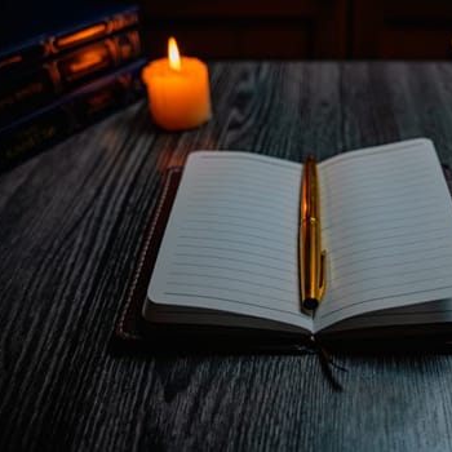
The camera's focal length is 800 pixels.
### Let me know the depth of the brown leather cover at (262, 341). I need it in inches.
~20.9 inches.

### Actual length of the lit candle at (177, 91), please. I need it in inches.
~3.3 inches.

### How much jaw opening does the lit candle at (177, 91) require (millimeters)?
~58 millimeters.

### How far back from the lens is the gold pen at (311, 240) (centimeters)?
~57.2 centimeters.

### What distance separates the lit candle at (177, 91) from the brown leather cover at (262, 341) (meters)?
~0.297 meters.

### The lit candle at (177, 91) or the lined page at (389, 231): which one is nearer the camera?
The lined page.

